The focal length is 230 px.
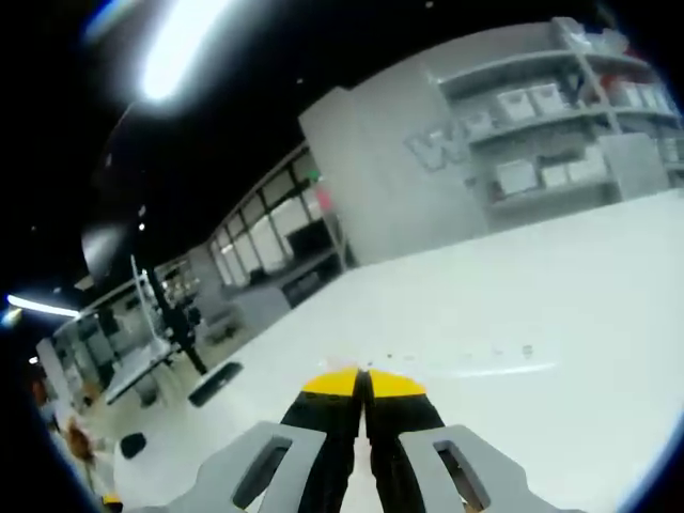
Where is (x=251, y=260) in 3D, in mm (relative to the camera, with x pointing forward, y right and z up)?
(4679, -2354, 137)

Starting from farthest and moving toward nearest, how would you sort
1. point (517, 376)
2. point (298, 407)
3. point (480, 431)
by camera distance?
point (517, 376) → point (480, 431) → point (298, 407)

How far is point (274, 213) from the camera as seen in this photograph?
403.1 cm

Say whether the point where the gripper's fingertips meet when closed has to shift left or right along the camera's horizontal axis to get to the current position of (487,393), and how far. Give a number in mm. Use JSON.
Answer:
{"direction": "right", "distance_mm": 129}

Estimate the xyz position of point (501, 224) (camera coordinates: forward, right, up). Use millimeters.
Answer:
(1887, 1423, 408)

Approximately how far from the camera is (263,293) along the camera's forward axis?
2.125 metres

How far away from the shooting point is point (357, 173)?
242.8 centimetres

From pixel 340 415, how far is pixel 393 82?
9.454 ft

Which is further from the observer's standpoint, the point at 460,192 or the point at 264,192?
the point at 264,192

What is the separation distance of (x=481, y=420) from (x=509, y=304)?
22.1cm

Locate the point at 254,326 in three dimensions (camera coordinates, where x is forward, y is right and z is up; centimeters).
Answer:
(242.1, -120.8, -71.0)

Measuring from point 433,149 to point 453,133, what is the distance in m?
0.299

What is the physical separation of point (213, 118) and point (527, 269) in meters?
2.940

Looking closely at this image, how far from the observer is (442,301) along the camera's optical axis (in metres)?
0.428

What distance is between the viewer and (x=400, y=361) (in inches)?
12.30

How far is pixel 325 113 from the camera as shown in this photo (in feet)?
7.519

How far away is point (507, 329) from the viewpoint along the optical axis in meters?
0.263

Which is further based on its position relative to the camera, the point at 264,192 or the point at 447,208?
the point at 264,192

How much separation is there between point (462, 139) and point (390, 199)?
3.611 feet

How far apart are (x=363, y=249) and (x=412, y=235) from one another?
1.944 ft

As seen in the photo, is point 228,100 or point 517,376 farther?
point 228,100

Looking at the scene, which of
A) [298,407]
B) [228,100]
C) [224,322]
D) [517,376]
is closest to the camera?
[298,407]

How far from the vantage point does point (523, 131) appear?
4.901 feet

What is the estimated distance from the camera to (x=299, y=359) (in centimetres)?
42.7

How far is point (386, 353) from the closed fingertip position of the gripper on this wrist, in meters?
0.239

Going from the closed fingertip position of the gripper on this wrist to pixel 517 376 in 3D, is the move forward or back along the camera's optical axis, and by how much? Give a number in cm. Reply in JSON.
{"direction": "forward", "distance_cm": 5.5}

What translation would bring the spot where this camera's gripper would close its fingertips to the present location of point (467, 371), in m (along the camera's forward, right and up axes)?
(0.106, 0.124, -0.074)
